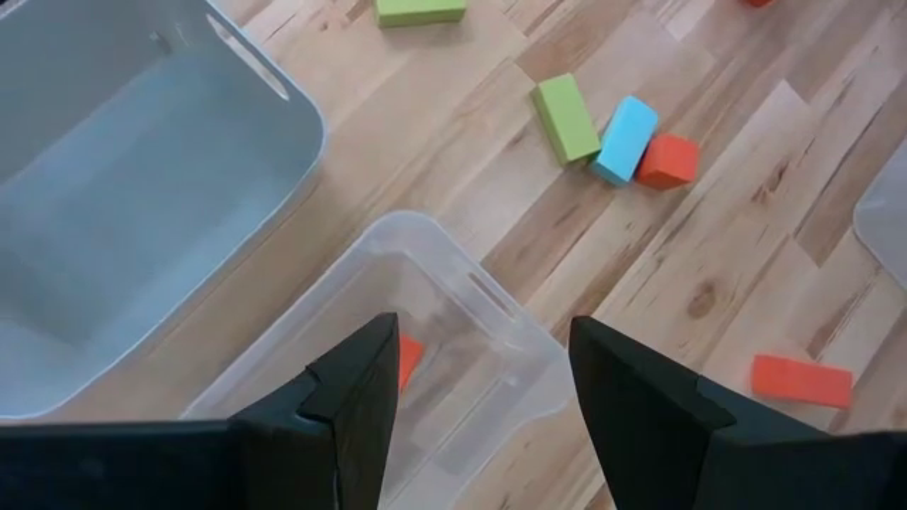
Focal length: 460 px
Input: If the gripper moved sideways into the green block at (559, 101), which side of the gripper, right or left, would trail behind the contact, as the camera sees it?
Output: left
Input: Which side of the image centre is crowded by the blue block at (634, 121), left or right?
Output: right
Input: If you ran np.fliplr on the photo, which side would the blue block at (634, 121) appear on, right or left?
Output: left
